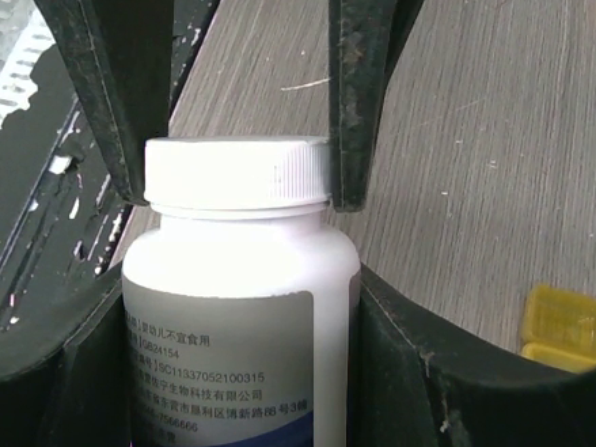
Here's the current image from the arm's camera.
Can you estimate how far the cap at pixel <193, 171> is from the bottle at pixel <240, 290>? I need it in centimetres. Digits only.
2.3
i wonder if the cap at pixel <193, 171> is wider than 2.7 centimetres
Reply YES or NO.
NO.
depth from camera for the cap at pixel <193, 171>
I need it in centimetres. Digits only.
9.5
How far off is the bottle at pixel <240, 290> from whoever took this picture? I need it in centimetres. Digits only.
9.1
